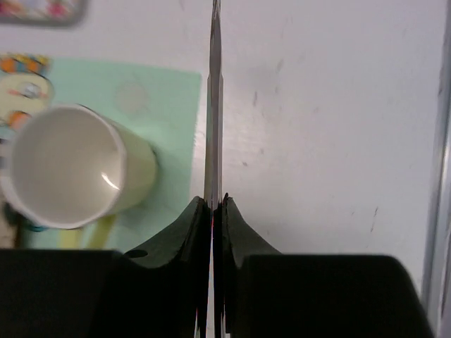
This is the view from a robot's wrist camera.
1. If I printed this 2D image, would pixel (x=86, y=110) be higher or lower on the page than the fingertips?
Higher.
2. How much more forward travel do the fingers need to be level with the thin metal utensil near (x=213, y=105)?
About 0.167 m.
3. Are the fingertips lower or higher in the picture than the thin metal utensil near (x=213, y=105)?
Lower.
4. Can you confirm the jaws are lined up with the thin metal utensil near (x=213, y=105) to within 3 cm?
nope
